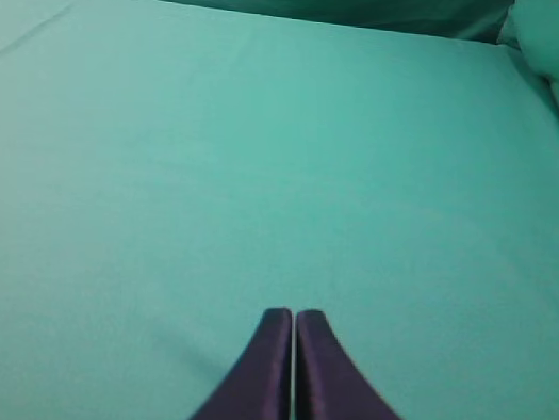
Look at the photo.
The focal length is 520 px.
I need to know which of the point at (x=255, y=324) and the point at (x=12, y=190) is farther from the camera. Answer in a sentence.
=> When the point at (x=255, y=324) and the point at (x=12, y=190) are compared by camera distance, the farther is the point at (x=12, y=190).
